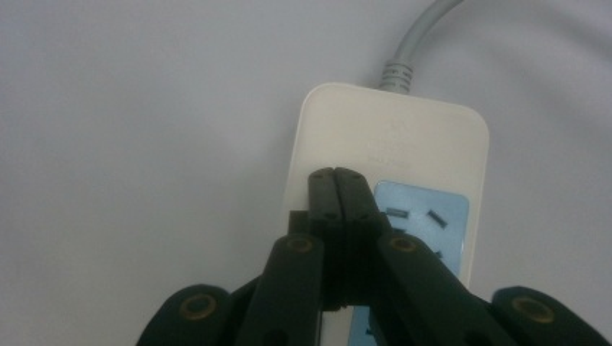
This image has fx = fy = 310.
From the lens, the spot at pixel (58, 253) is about 14.1 centimetres away.
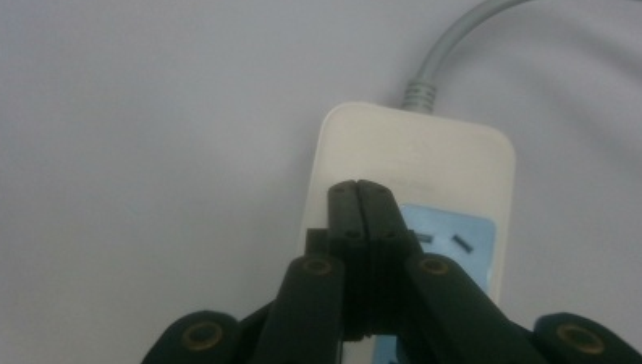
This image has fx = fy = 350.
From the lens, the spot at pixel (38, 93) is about 15.8 centimetres away.
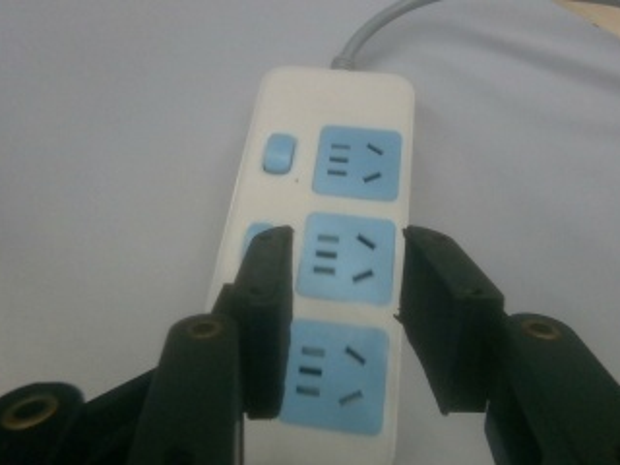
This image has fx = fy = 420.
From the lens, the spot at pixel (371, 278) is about 15.4 centimetres away.
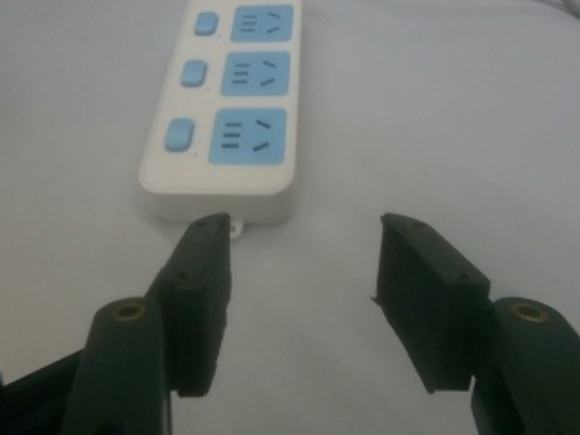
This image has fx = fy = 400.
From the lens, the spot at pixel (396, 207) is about 19.8 centimetres away.
